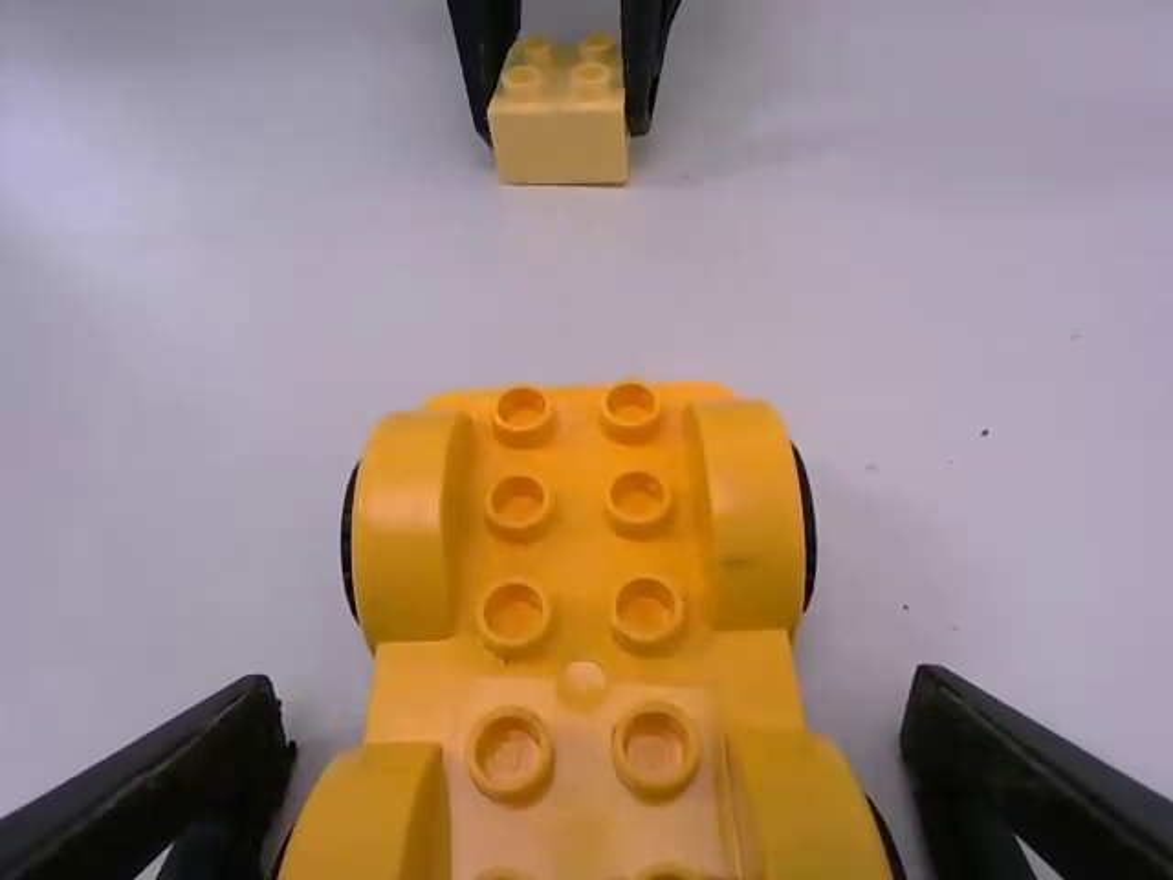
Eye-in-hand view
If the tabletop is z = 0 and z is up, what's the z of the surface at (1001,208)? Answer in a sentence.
It's 0 millimetres up.
